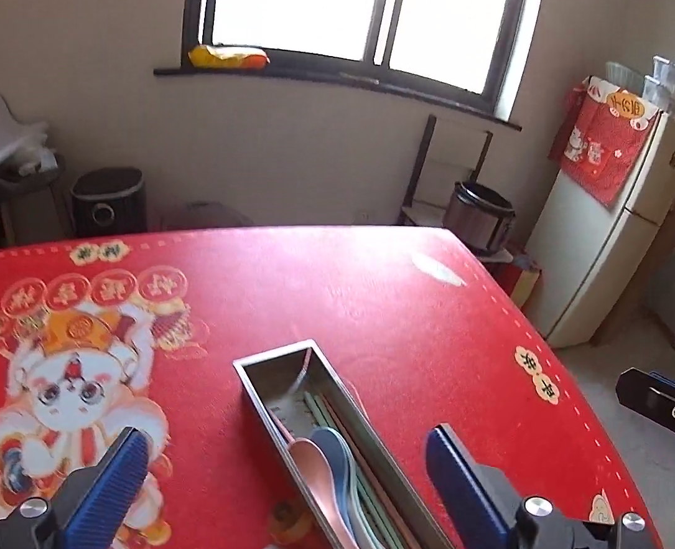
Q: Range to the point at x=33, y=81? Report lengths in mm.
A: 815 millimetres.
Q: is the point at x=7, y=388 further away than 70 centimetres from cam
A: No.
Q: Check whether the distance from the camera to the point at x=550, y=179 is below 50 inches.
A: No.
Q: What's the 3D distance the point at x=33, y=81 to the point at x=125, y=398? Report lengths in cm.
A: 115.2 centimetres.
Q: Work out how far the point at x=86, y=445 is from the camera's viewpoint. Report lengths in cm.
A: 29.0 centimetres.
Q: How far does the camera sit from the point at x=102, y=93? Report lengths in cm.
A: 95.5 centimetres.
